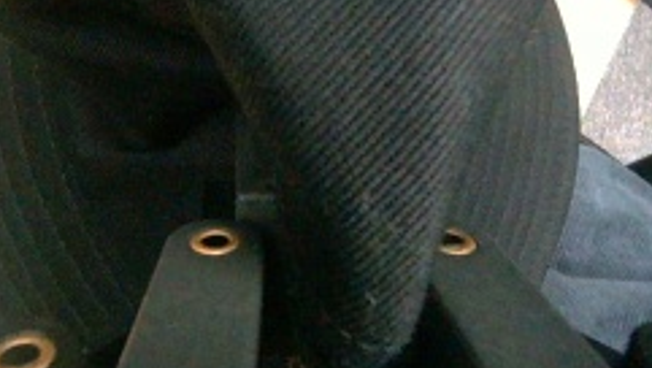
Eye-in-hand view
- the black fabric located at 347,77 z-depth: 2.4 inches.
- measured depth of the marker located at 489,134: No marker in view.
